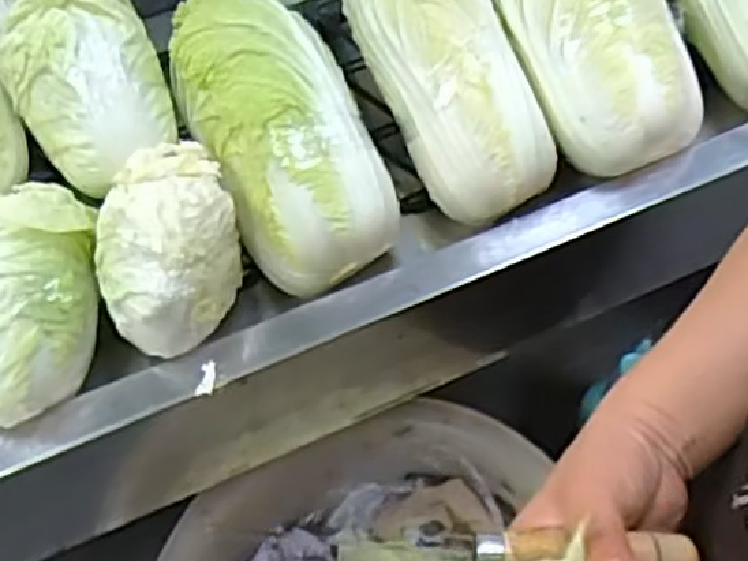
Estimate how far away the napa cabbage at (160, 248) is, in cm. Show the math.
Edge pixels: (168, 143), (168, 358)
Real size ≈ 14.8 cm
Size in pixels = 358 - 143 = 215 px
Focal length ≈ 900 px
Depth = focal length × real size / size in pixels = 900 × 14.8 / 215 = 62.0 cm
